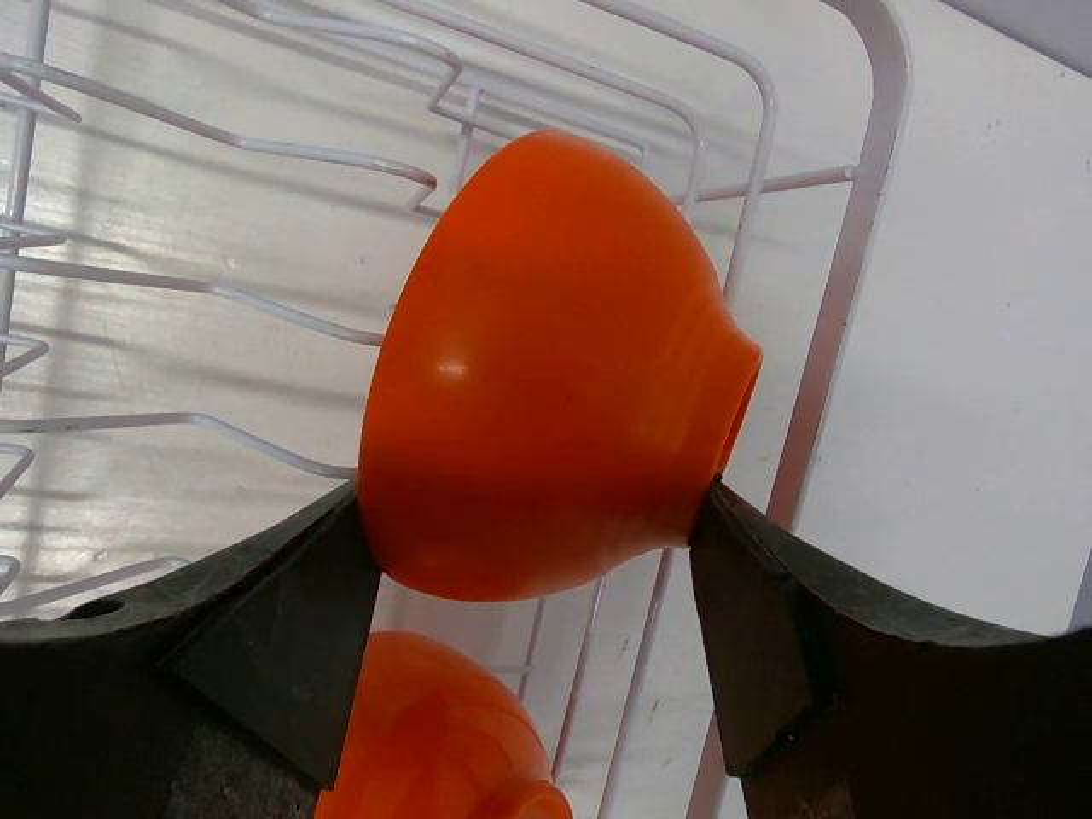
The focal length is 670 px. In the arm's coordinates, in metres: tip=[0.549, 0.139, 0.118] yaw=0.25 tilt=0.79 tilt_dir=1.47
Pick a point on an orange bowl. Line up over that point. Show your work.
Orange bowl: at (567, 371)
Going straight down, the gripper lands at: (535, 488)
Offset right in the image: about 0.000 m
Offset up in the image: about 0.028 m
Image right, in the arm's axes = (cos(yaw), sin(yaw)) = (cos(0.25), sin(0.25)) = (0.969, 0.247)
Image up, in the arm's axes = (-sin(yaw), cos(yaw)) = (-0.247, 0.969)
Move = offset right * image right + offset up * image up = 0.000 * (0.969, 0.247) + 0.028 * (-0.247, 0.969) = (-0.007, 0.027) m
New position = tip + move = (0.549, 0.139) + (-0.007, 0.027) = (0.542, 0.166) m
Distance to move = sqrt((-0.007)^2 + 0.027^2) = 0.028 m
Already lined up (within 0.02 m)? 0.028 >= 0.02, so no
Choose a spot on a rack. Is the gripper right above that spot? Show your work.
Rack: at (468, 94)
Going straight down, the gripper lands at: (535, 488)
Offset right in the image: about 0.006 m, after correcting for the viewing angle (in raw pixels, the point is left of the landing spot)
Offset up in the image: about 0.111 m
Image right, in the arm's axes = (cos(yaw), sin(yaw)) = (cos(0.25), sin(0.25)) = (0.969, 0.247)
Image up, in the arm's axes = (-sin(yaw), cos(yaw)) = (-0.247, 0.969)
Move = offset right * image right + offset up * image up = 0.006 * (0.969, 0.247) + 0.111 * (-0.247, 0.969) = (-0.022, 0.109) m
New position = tip + move = (0.549, 0.139) + (-0.022, 0.109) = (0.527, 0.248) m
Distance to move = sqrt((-0.022)^2 + 0.109^2) = 0.111 m
Lined up (within 0.02 m)? 0.111 >= 0.02, so no
